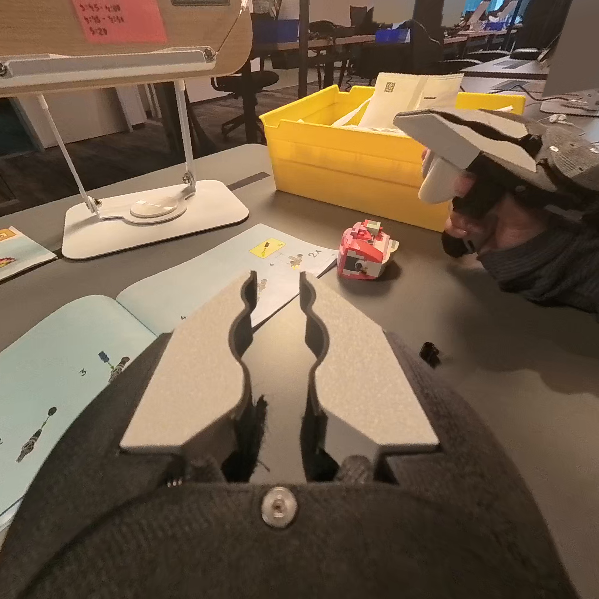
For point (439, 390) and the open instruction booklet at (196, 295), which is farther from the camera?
open instruction booklet at (196, 295)
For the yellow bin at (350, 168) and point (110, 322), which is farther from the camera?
yellow bin at (350, 168)
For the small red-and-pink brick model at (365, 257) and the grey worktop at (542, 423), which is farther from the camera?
small red-and-pink brick model
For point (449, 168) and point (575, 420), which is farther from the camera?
point (449, 168)
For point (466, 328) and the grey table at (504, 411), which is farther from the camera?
point (466, 328)
